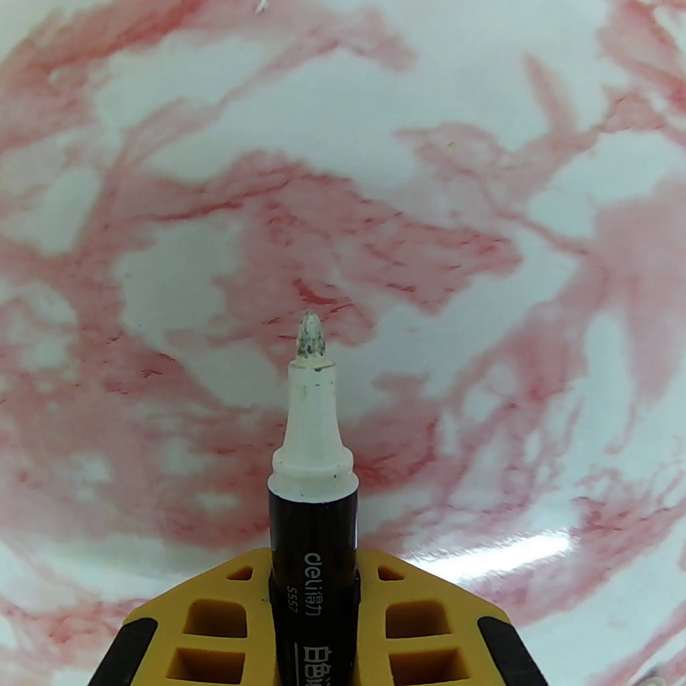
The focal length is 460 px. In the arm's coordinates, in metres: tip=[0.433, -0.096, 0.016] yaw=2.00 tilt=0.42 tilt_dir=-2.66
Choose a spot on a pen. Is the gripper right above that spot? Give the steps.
Pen: at (313, 482)
Going straight down, the gripper lands at: (291, 538)
Offset right in the picture ≈ 0.004 m
Offset up in the picture ≈ 0.027 m
Picture right, in the arm's axes = (cos(yaw), sin(yaw)) = (cos(2.00), sin(2.00)) = (-0.416, 0.909)
Picture up, in the arm's axes = (-sin(yaw), cos(yaw)) = (-0.909, -0.416)
Move = offset right * picture right + offset up * picture up = 0.004 * (-0.416, 0.909) + 0.027 * (-0.909, -0.416) = (-0.026, -0.008) m
Goal = tip + move = (0.433, -0.096) + (-0.026, -0.008) = (0.407, -0.104) m
Length of the move = sqrt((-0.026)^2 + (-0.008)^2) = 0.027 m
Lined up (within 0.02 m)? 0.027 >= 0.02, so no
